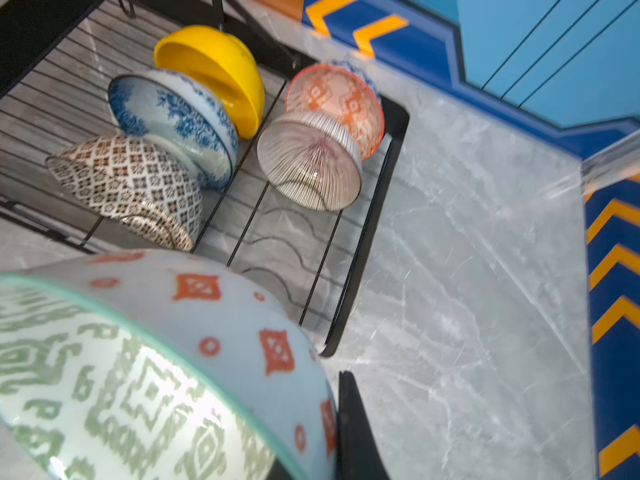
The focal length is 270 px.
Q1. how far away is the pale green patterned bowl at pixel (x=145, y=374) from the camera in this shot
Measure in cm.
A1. Roughly 11.9 centimeters from the viewpoint.

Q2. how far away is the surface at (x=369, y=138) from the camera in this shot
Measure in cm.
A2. Roughly 32.8 centimeters from the viewpoint.

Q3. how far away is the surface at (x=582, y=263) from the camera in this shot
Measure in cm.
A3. Roughly 39.5 centimeters from the viewpoint.

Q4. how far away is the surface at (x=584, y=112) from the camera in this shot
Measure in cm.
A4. Roughly 41.4 centimeters from the viewpoint.

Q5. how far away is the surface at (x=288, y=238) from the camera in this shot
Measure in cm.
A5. Roughly 32.3 centimeters from the viewpoint.

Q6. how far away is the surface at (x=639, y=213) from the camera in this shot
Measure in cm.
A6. Roughly 40.4 centimeters from the viewpoint.

